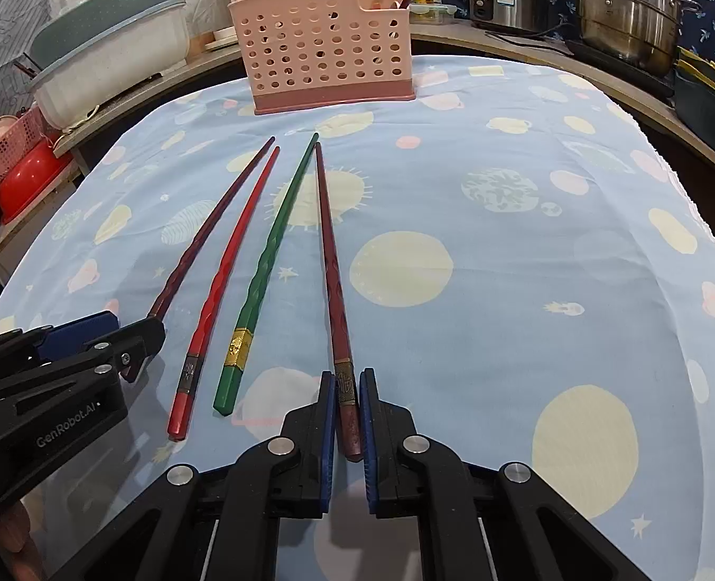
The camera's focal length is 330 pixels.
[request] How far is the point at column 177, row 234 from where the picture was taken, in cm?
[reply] 20.7
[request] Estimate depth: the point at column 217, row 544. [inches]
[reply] 1.6
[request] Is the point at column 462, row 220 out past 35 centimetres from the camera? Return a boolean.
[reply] false
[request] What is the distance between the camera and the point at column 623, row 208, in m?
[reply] 0.163
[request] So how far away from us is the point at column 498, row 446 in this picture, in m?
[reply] 0.100
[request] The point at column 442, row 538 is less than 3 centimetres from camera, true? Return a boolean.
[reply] false
